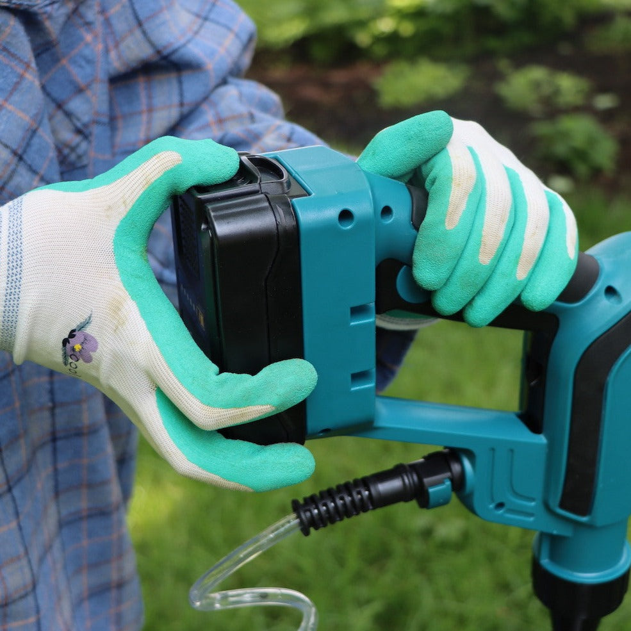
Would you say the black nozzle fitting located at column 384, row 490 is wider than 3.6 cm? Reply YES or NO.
NO
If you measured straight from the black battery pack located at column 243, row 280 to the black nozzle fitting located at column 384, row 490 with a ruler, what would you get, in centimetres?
14.5 cm
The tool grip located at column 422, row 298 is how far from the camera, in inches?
22.4 in
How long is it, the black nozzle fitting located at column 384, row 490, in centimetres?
8.1 cm
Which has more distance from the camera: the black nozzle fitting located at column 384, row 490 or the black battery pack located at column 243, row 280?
the black nozzle fitting
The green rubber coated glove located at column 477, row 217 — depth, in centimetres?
54.7 cm
